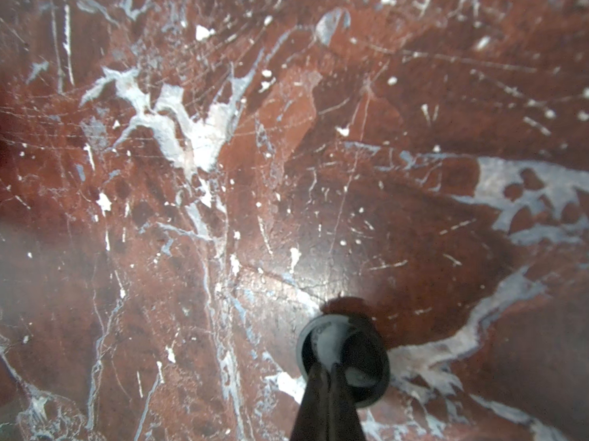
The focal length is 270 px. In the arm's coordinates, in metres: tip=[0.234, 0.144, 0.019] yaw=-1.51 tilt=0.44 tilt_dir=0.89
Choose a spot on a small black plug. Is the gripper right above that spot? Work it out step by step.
Small black plug: pixel (368, 352)
Spot straight below the gripper: (335, 356)
Error right in the picture ≈ 0.012 m
Error up in the picture ≈ 0.003 m
Picture right, in the arm's axes = (cos(yaw), sin(yaw)) = (cos(-1.51), sin(-1.51)) = (0.061, -0.998)
Picture up, in the arm's axes = (-sin(yaw), cos(yaw)) = (0.998, 0.061)
Move = error right · picture right + error up · picture up = 0.012 · (0.061, -0.998) + 0.003 · (0.998, 0.061) = (0.004, -0.012) m
Target = tip + move = (0.234, 0.144) + (0.004, -0.012) = (0.238, 0.132) m
Length of the move = √(0.004² + (-0.012)²) = 0.013 m
Lined up (within 0.02 m)? 0.013 < 0.02, so yes
